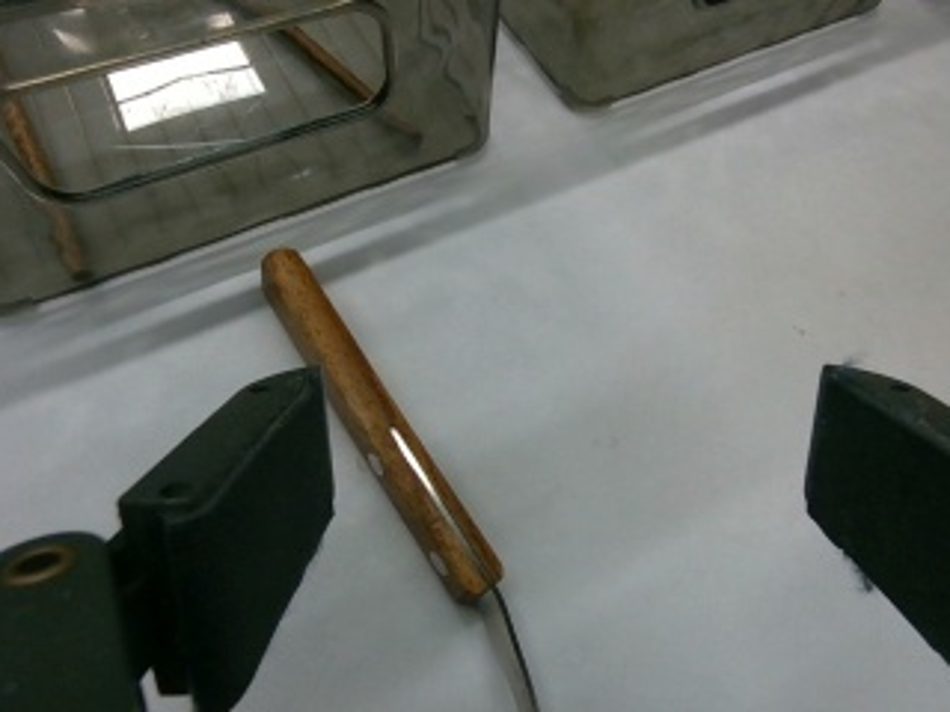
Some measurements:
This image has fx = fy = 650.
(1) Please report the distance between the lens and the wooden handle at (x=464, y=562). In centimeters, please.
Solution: 13.7
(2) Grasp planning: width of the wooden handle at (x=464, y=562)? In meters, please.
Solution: 0.012
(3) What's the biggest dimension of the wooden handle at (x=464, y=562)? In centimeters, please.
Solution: 9.7
